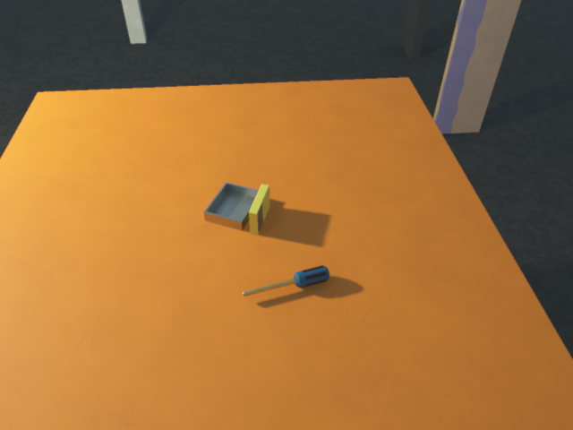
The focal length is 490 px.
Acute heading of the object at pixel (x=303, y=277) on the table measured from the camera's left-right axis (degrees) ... 18
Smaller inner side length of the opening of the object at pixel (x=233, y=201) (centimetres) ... 5.0
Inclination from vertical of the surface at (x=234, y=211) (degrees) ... 90
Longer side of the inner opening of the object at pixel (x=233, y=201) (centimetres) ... 6.2
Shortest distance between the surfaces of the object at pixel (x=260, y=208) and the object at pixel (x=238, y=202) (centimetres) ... 0.5
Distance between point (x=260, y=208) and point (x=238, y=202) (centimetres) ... 6.5
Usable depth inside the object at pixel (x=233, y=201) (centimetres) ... 1.3
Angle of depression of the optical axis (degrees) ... 43
